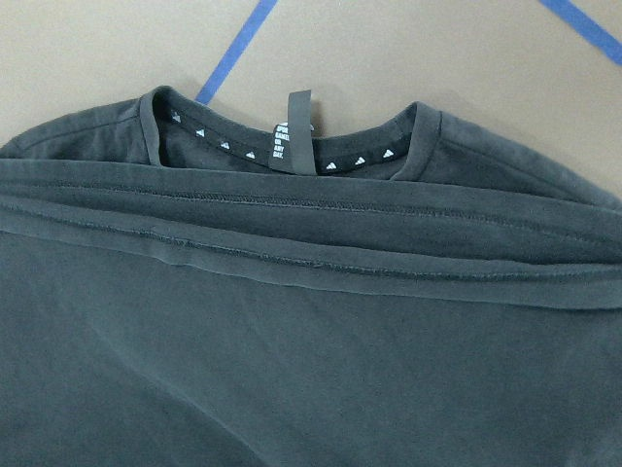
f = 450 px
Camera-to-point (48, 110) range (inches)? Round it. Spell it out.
Fourteen inches
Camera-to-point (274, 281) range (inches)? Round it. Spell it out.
Twelve inches
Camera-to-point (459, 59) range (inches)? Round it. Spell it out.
Eleven inches
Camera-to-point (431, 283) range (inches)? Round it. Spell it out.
Twelve inches
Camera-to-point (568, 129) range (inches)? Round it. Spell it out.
Eleven inches
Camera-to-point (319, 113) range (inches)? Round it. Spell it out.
Twelve inches
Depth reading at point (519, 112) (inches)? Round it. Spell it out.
Eleven inches
